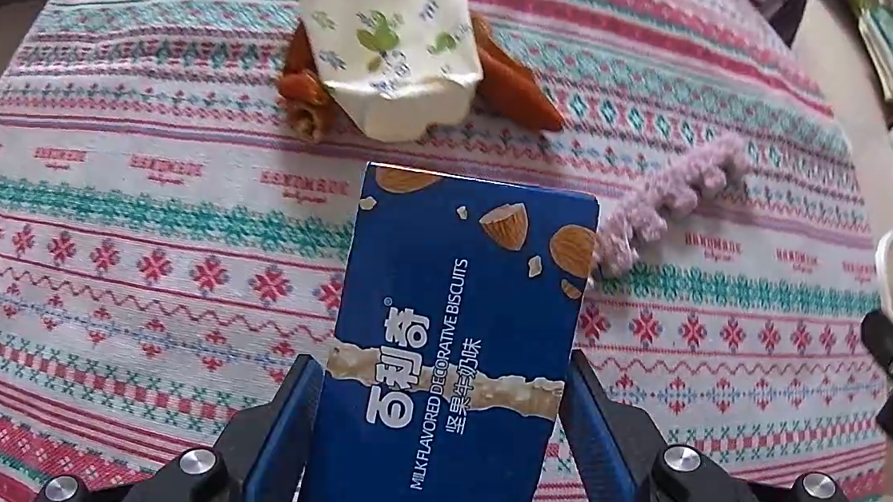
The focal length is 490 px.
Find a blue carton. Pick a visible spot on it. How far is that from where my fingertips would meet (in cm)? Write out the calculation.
Where the fingertips would meet: at (439, 371), depth ~ 13.1 cm
Blue carton: at (465, 281), depth ~ 10.8 cm
Forward = object depth - fingertip depth = 10.8 - 13.1 = -2.3 cm
Right of the fingertips ~ 0.6 cm
Down from the fingertips ~ -2.6 cm
Distance = sqrt(forward**2 + right**2 + down**2) = sqrt((-2.3)**2 + 0.6**2 + (-2.6)**2) = 3.5 cm
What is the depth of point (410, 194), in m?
0.11
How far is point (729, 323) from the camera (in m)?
0.22
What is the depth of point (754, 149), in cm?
26.6
